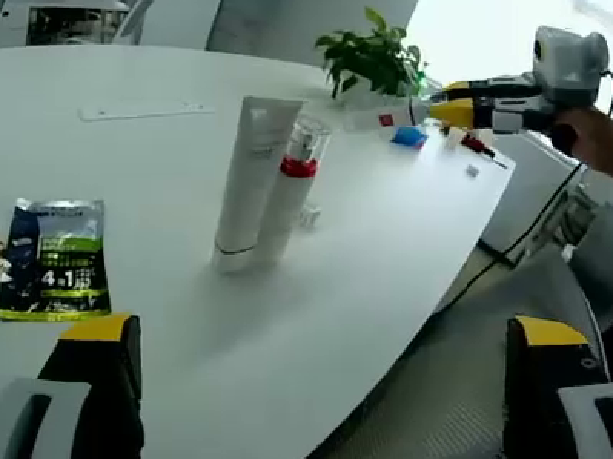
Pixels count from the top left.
Find the depth of the white table at column 135, row 115.

51.9 cm

How far away from the viewer does the red-collared bottle at column 286, row 192 sit?

30.3 cm

Distance to the spot at column 530, row 151 exceeds distance to the spot at column 171, row 181 by how much?

145.8 cm

Range to the spot at column 128, row 92?

58.2 cm

